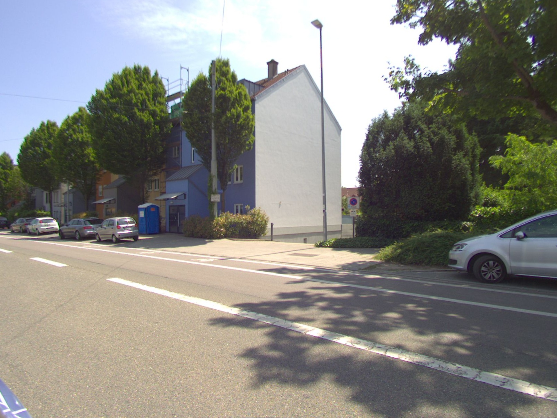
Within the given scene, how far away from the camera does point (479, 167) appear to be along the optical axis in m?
16.1

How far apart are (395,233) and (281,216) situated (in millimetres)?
11255

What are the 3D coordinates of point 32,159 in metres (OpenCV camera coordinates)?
(-28.88, -5.67, 39.82)

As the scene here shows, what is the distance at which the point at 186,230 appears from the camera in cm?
2226

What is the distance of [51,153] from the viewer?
34256 millimetres

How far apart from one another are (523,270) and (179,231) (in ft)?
72.0

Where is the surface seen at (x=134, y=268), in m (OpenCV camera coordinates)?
(-4.00, 1.60, 9.55)

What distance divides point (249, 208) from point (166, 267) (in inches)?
543

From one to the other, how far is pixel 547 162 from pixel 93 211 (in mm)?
42417

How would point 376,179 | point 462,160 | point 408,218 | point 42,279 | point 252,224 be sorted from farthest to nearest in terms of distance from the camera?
1. point 252,224
2. point 408,218
3. point 376,179
4. point 462,160
5. point 42,279

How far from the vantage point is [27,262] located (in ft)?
34.9

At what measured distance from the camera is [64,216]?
40.6 meters

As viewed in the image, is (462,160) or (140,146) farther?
(140,146)

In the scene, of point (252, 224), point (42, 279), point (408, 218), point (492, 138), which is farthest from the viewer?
point (492, 138)

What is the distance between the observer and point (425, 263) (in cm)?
1069

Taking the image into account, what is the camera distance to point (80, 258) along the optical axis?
38.8 ft

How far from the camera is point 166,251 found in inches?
652

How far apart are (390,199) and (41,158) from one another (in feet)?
136

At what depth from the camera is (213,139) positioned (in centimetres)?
2109

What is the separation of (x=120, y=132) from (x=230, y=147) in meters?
9.19

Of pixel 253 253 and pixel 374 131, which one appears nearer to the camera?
pixel 253 253

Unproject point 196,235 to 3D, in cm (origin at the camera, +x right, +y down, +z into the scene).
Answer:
(-509, 162, 2152)

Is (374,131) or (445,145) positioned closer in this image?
(445,145)
